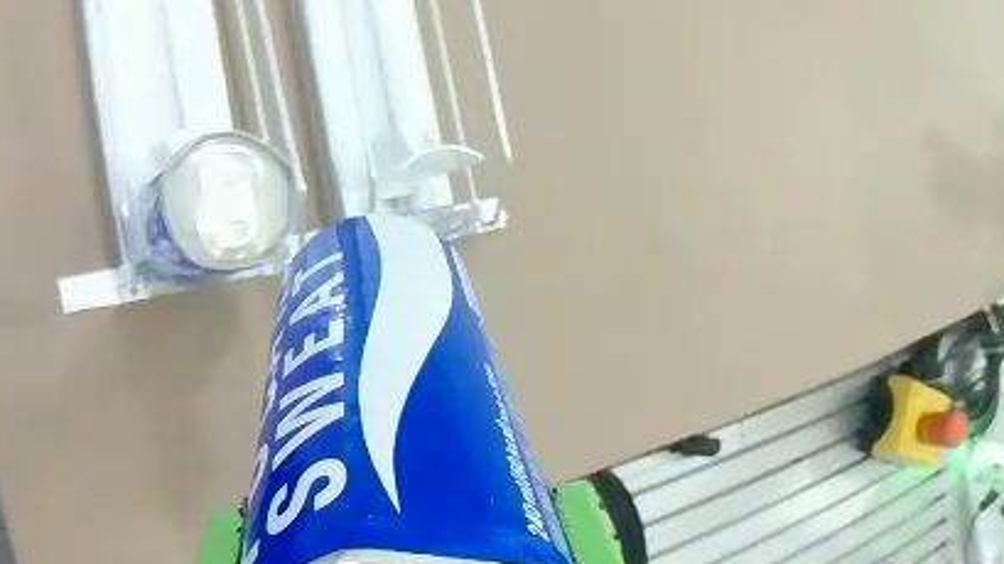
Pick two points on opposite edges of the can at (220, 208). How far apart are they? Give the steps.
Physical span ~ 5.2 cm
Endpoints: (220, 133), (220, 273)
Span in the image = 273 - 133 = 140 px
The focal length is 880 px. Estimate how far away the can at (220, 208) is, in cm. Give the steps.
Depth = focal length * physical span / span in the image = 880 * 5.2 / 140 = 32.7 cm
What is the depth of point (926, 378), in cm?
79.8
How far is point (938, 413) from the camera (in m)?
0.74
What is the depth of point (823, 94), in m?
0.61
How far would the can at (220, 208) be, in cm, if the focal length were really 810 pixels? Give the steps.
Depth = focal length * physical span / span in the image = 810 * 5.2 / 140 = 30.1 cm
